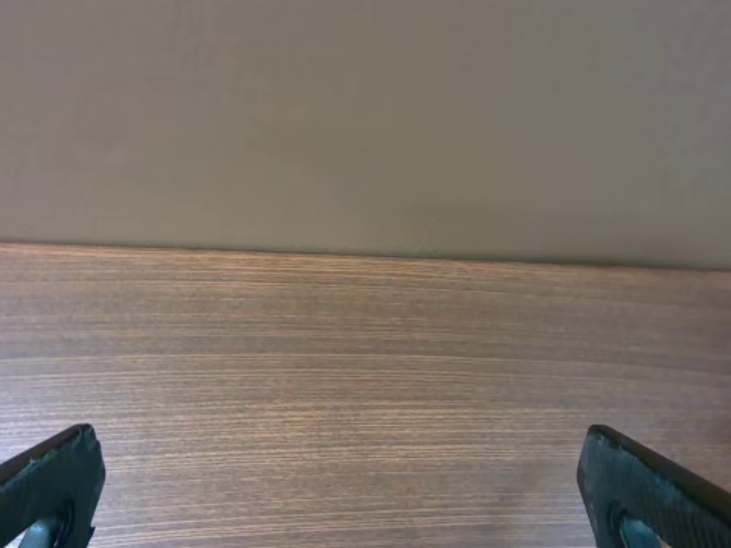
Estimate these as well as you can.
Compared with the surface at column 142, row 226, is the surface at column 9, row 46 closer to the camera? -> Yep
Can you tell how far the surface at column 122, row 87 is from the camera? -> 282 mm
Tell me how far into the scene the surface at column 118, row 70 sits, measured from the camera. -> 273 mm
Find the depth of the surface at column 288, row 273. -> 415 mm
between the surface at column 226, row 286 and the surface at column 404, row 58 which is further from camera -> The surface at column 226, row 286
